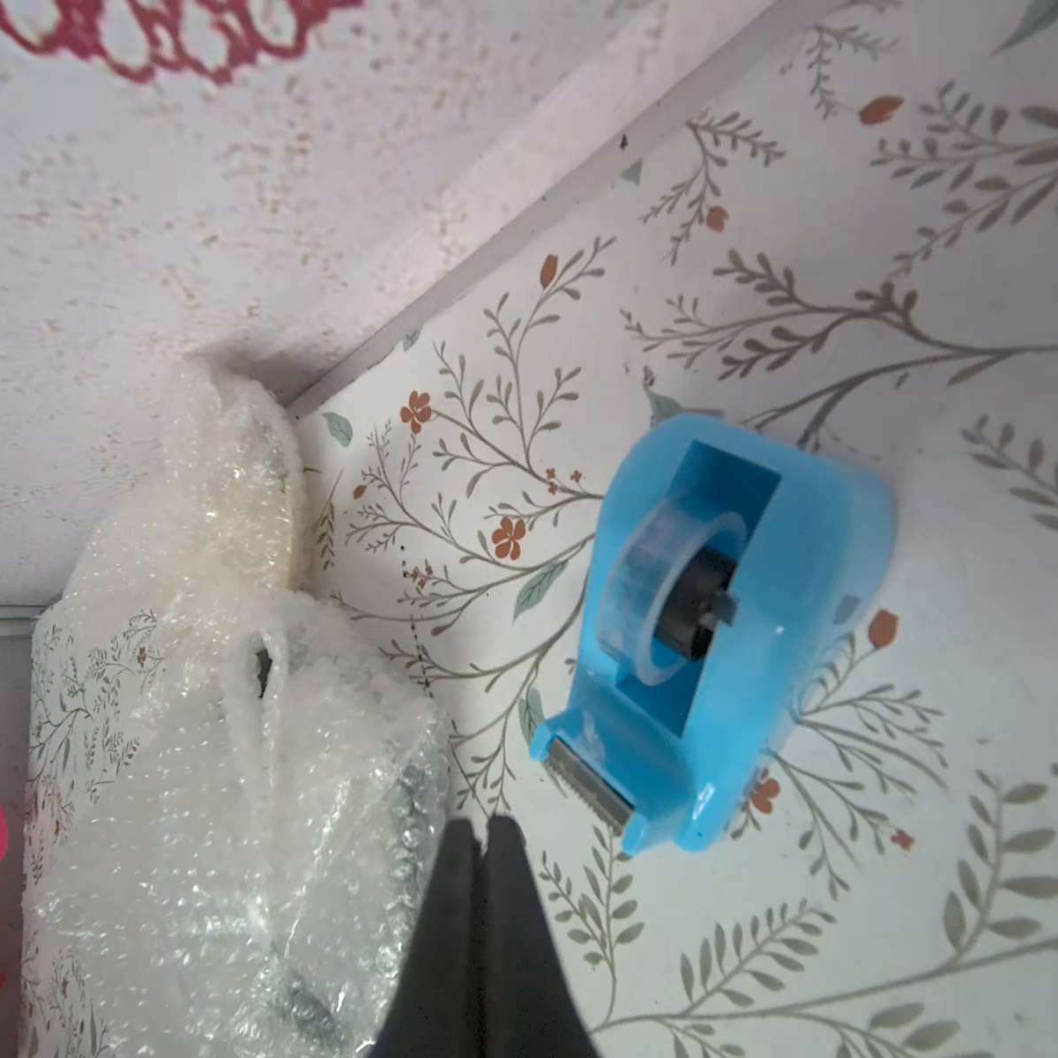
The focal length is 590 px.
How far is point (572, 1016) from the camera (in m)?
0.06
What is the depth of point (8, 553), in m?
0.53
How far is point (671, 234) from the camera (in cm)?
19.0
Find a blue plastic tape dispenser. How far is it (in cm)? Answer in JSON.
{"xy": [743, 545], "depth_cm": 13.4}
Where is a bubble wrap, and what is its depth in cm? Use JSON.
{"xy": [226, 894], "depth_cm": 20.9}
